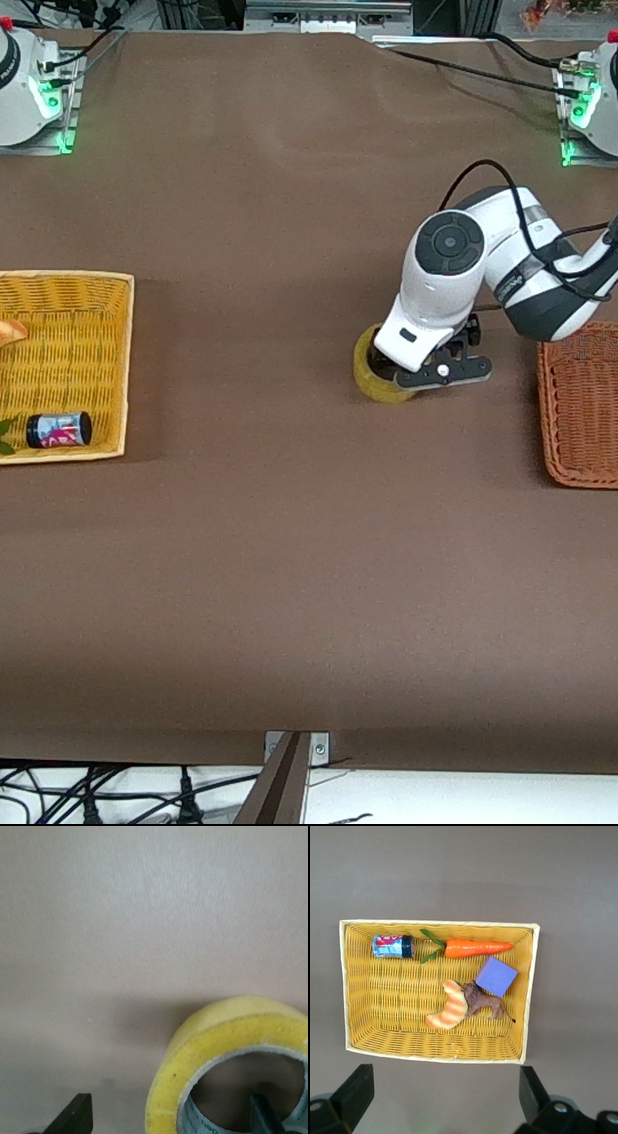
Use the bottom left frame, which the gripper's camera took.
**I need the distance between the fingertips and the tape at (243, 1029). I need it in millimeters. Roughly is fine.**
76 millimeters

